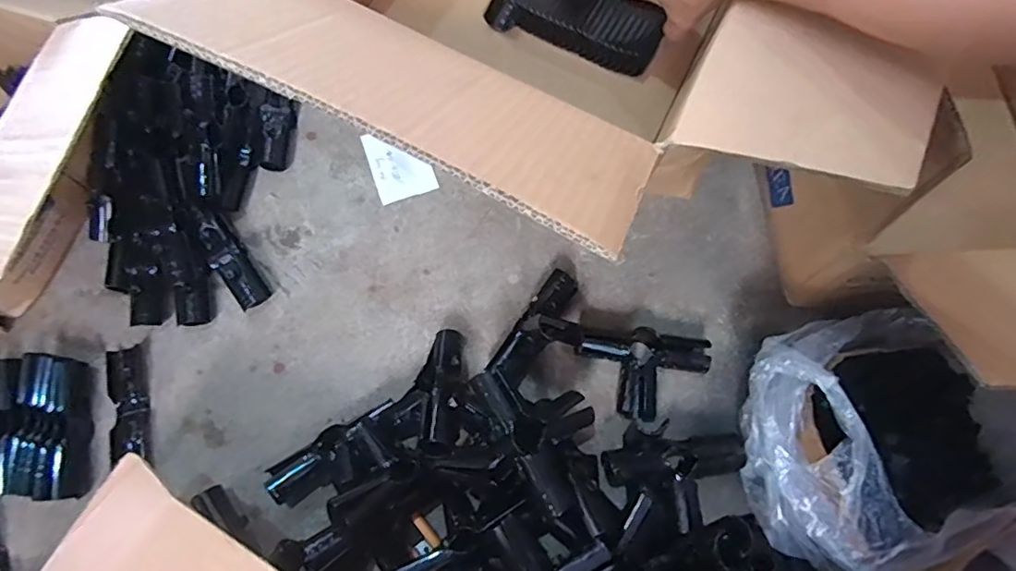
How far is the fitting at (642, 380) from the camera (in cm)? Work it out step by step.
Opposite edges: (575, 347), (710, 347)
Physical size ≈ 13.7 cm
Size in the image = 710 - 575 = 135 px
Focal length ≈ 560 px
Depth = focal length · physical size / size in the image = 560 · 13.7 / 135 = 56.8 cm
